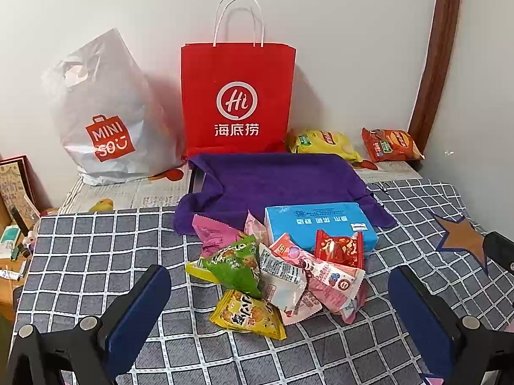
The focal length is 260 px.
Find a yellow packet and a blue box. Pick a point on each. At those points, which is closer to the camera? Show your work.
Yellow packet: pixel (238, 312), depth ≈ 26.4 cm
Blue box: pixel (338, 218), depth ≈ 38.2 cm
Compare the depths: 26.4 < 38.2
Answer: yellow packet
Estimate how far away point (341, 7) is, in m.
0.519
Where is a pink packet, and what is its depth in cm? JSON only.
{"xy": [215, 235], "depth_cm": 33.1}
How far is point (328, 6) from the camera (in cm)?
51.4
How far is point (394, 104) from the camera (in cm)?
72.7
